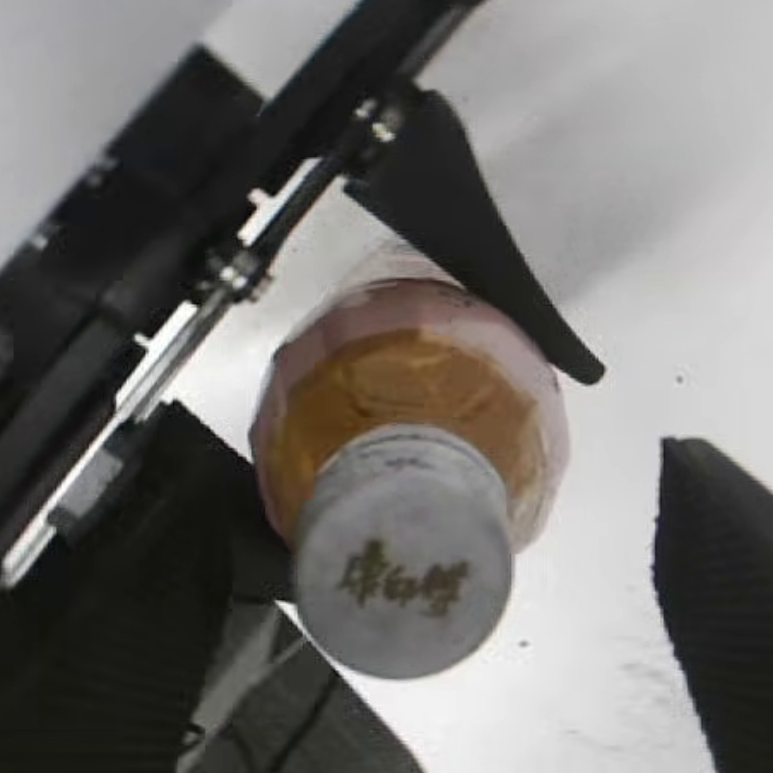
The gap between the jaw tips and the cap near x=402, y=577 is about 0.6 in.
